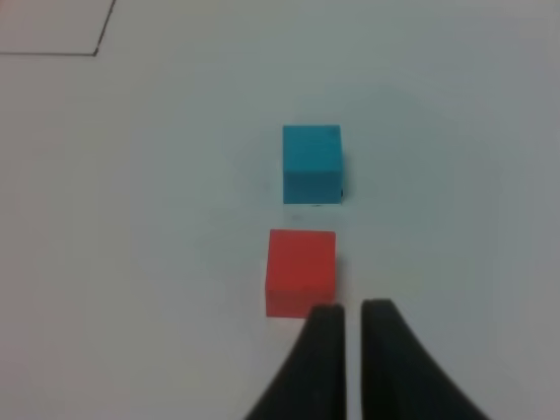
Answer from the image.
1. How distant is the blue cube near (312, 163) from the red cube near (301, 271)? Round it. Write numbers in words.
eight centimetres
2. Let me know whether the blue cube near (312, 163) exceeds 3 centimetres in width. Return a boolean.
true
